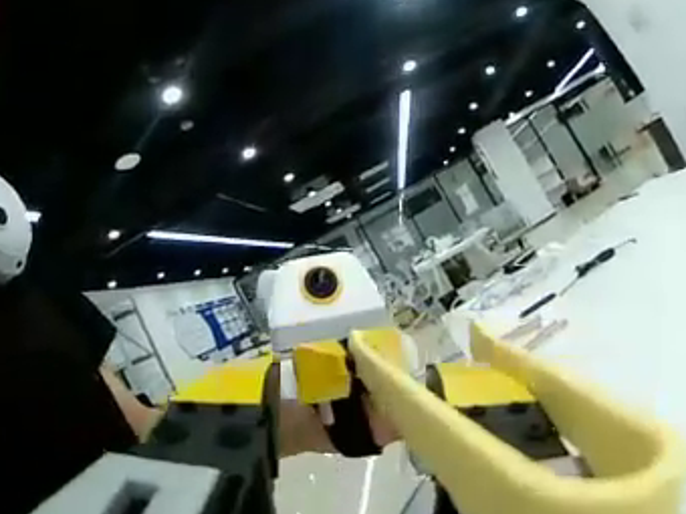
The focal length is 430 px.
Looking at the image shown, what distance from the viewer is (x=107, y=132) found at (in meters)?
2.623

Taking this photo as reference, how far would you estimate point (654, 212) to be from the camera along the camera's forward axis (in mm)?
1077

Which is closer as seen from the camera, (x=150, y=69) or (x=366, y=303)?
(x=366, y=303)

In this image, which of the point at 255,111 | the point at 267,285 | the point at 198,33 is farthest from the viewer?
the point at 255,111

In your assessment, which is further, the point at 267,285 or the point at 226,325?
the point at 226,325

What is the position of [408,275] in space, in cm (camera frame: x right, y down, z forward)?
(77.5, 22.6, 501.0)

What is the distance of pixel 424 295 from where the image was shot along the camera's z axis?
17.427 ft

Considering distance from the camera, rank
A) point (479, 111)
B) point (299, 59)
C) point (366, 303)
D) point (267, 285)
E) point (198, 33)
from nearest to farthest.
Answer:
point (366, 303) < point (267, 285) < point (198, 33) < point (299, 59) < point (479, 111)

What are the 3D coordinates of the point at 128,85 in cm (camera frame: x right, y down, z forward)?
(-140.9, -104.9, 231.7)

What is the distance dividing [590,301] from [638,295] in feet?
0.516

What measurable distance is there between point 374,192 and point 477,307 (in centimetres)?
359.3

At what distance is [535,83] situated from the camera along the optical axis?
14.744 feet

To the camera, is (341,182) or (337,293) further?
(341,182)

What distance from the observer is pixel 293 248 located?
5179mm

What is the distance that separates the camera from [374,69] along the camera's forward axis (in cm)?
331.0

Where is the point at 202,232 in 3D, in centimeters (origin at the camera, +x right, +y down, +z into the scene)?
(-161.8, -24.2, 470.9)

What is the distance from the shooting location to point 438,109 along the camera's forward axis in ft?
14.355

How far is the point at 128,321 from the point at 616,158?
619.1 cm

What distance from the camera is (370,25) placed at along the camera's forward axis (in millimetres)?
2758

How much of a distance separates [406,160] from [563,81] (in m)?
2.369

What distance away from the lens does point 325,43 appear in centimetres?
276.3

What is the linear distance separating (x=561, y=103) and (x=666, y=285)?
494.1 cm

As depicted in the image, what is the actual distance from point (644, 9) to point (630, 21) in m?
0.216
